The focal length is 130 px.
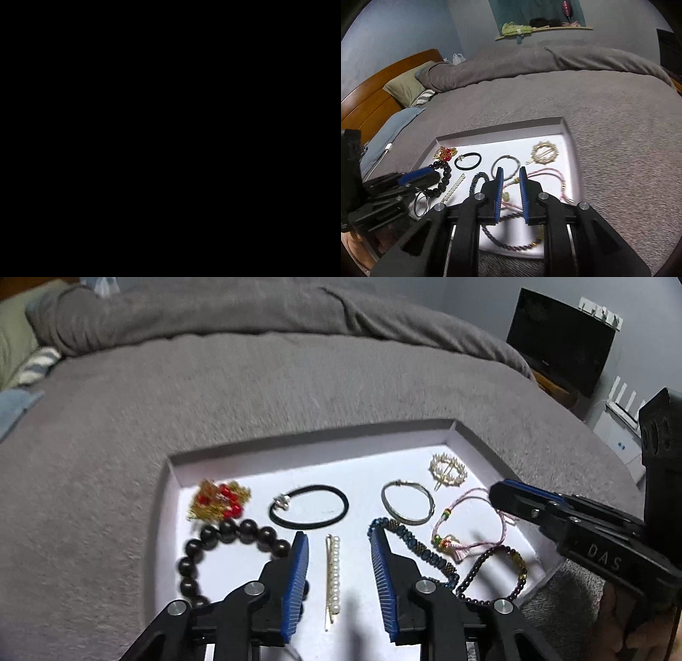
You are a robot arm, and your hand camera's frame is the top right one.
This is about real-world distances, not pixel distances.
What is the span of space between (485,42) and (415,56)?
1.24 m

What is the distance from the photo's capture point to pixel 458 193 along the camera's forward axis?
0.18 metres

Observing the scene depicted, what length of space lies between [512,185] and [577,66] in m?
0.59

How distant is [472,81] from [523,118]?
0.60 metres

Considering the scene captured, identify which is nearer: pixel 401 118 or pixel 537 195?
pixel 537 195

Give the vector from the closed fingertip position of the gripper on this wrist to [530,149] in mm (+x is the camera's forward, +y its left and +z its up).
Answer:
(81, -33, 22)

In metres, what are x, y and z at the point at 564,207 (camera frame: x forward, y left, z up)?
(0.068, -0.033, -0.041)

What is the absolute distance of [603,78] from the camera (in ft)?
1.18

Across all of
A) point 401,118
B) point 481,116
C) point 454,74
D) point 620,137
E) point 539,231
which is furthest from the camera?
point 454,74

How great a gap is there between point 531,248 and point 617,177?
0.437 ft

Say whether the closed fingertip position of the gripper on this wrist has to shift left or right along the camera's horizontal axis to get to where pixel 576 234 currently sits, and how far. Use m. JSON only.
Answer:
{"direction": "right", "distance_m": 0.038}

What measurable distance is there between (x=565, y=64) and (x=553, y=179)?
1.856 feet

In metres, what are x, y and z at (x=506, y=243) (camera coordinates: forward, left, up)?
(0.110, 0.004, -0.113)

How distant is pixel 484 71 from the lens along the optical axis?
2.250 ft

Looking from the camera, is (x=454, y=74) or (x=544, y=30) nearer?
(x=454, y=74)

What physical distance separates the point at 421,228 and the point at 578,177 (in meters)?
0.14

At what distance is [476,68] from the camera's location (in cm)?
72.1

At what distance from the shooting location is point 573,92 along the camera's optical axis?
0.32 meters

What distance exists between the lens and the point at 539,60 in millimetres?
553

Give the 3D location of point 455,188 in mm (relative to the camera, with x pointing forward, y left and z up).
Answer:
(192, 90, -80)

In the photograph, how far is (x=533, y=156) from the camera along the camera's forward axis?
0.20 m

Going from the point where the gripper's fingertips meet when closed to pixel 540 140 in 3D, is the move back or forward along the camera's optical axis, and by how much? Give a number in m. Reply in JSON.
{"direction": "forward", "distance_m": 0.083}

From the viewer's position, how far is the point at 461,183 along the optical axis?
200 millimetres

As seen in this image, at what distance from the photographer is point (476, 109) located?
425 mm

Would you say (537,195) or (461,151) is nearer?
(537,195)

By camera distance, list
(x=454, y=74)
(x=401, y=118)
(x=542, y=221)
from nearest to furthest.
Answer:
1. (x=542, y=221)
2. (x=401, y=118)
3. (x=454, y=74)

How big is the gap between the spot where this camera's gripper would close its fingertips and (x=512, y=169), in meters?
0.06
